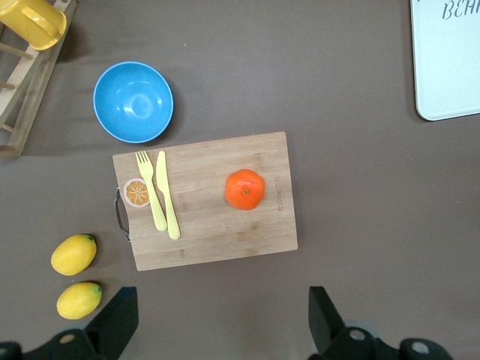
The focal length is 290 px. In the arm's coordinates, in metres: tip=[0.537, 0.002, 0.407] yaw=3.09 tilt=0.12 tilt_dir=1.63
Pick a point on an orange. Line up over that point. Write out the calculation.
Orange: at (245, 185)
Spot straight below the gripper: (233, 177)
Offset right in the image ≈ 0.021 m
Offset up in the image ≈ -0.013 m
Image right, in the arm's axes = (cos(yaw), sin(yaw)) = (cos(3.09), sin(3.09)) = (-0.999, 0.052)
Image up, in the arm's axes = (-sin(yaw), cos(yaw)) = (-0.052, -0.999)
Move = offset right * image right + offset up * image up = 0.021 * (-0.999, 0.052) + (-0.013) * (-0.052, -0.999) = (-0.020, 0.014) m
Goal = tip + move = (0.537, 0.002) + (-0.020, 0.014) = (0.517, 0.016) m
Distance to move = sqrt((-0.020)^2 + 0.014^2) = 0.024 m
Lined up before moving (within 0.02 m)? 0.024 >= 0.02, so no
